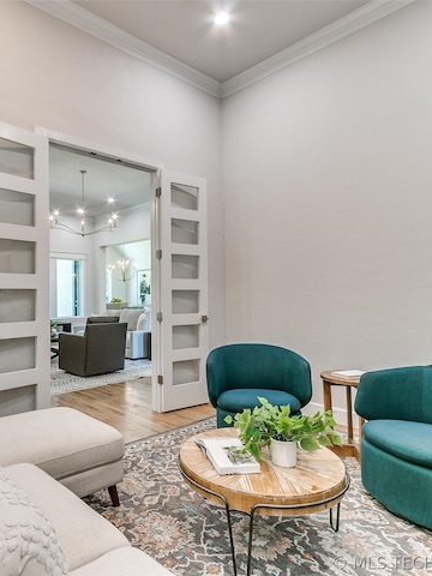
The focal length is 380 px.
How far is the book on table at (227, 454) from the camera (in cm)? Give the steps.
Edge pixels: (195, 439), (260, 471)
Real span ≈ 33.5 cm
Span in pixels = √((260 − 195)² + (471 − 439)²) = 72 px
Depth = focal length × real span ÷ span in pixels = 380 × 33.5 ÷ 72 = 176.8 cm
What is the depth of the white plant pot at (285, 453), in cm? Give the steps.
Edge pixels: (284, 441), (284, 468)
Real span ≈ 12.2 cm
Span in pixels = 468 − 441 = 27 px
Depth = focal length × real span ÷ span in pixels = 380 × 12.2 ÷ 27 = 171.7 cm
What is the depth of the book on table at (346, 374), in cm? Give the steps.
Edge pixels: (331, 374), (363, 374)
Real span ≈ 24.8 cm
Span in pixels = 363 − 331 = 32 px
Depth = focal length × real span ÷ span in pixels = 380 × 24.8 ÷ 32 = 294.5 cm
